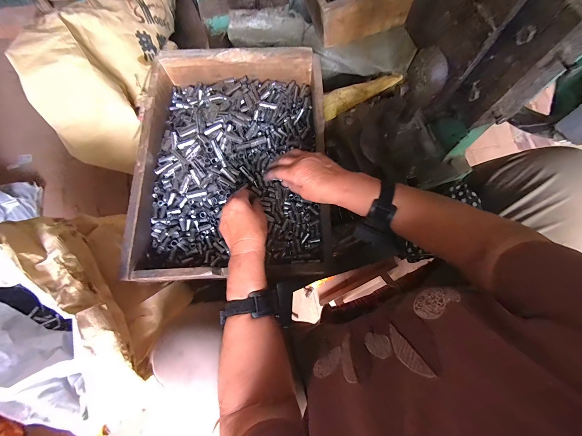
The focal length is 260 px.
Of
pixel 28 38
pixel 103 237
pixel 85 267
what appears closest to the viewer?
pixel 85 267

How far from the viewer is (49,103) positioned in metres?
0.626

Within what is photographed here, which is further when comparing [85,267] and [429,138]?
[429,138]

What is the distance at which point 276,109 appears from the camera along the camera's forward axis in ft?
1.840

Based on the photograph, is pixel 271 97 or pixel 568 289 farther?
pixel 271 97

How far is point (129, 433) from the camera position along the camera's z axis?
2.443 feet

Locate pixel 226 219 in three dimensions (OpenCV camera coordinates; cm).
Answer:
(-10.5, 0.2, 42.4)

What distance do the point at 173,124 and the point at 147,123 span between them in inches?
2.34

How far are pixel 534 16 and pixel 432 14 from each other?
0.129 meters

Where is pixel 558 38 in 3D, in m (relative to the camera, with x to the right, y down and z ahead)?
(0.230, -0.154, 0.224)

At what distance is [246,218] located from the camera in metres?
0.410

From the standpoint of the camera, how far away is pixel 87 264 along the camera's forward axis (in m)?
0.393

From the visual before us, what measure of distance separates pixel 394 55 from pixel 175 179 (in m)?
0.595

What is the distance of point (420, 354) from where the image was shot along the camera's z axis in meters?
0.273

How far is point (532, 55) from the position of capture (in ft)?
0.800

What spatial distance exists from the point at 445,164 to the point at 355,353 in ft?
1.335

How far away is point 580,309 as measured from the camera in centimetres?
25.4

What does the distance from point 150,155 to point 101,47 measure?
0.423m

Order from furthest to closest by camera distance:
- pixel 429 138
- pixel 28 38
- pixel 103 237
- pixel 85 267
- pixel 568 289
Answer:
1. pixel 28 38
2. pixel 429 138
3. pixel 103 237
4. pixel 85 267
5. pixel 568 289

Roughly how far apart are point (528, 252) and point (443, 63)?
247 millimetres

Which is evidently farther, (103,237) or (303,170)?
(103,237)

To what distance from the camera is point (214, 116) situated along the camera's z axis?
510 millimetres

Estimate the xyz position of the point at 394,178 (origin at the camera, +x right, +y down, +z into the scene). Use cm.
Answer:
(20.2, -7.7, 50.7)
